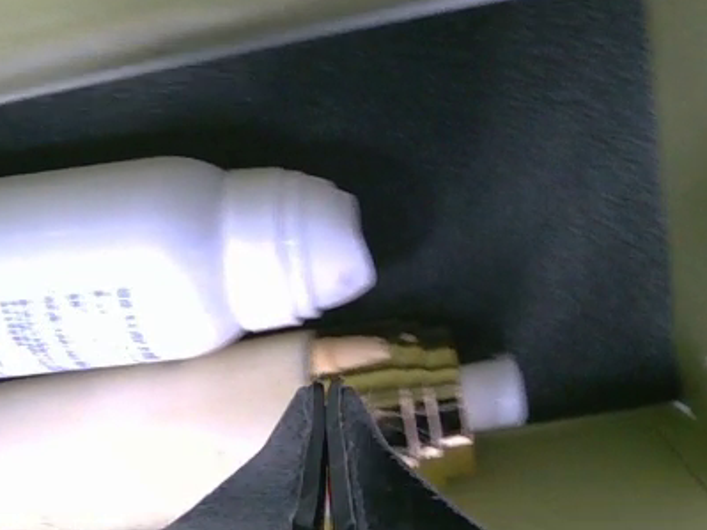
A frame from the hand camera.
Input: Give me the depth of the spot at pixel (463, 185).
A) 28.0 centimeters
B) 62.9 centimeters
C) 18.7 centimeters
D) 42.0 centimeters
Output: C)
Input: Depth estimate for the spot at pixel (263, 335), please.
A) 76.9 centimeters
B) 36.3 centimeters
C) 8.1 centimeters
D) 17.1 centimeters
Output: D)
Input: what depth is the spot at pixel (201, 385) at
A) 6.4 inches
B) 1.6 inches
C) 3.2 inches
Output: A)
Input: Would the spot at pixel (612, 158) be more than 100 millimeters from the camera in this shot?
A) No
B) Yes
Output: B)
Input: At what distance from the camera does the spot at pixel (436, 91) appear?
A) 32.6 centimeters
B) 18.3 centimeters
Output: B)
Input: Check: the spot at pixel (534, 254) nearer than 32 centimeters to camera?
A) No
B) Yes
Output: B)
